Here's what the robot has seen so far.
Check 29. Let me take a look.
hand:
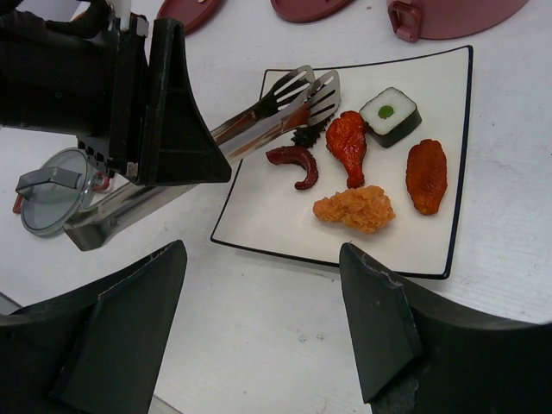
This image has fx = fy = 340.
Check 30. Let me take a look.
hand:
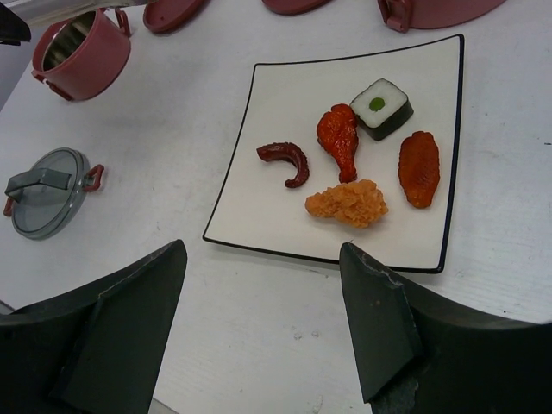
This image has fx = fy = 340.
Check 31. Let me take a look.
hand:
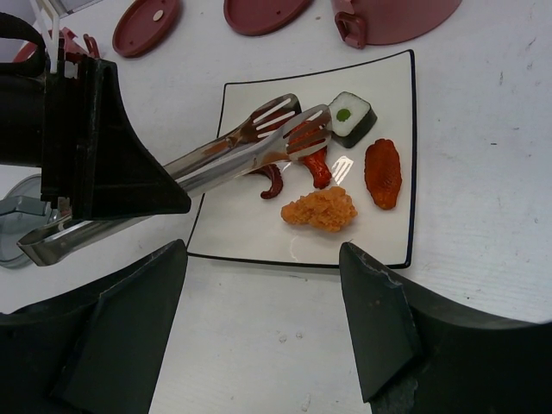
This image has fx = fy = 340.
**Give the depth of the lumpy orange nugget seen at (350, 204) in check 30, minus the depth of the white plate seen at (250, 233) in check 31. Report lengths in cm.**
-7.7 cm

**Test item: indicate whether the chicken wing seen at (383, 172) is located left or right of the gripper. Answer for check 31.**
right

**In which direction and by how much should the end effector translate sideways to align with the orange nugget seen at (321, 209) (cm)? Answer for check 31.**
right 4.3 cm

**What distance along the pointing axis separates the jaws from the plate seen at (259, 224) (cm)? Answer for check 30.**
about 11.5 cm

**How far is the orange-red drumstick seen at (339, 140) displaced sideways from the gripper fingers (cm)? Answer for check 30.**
right 6.1 cm

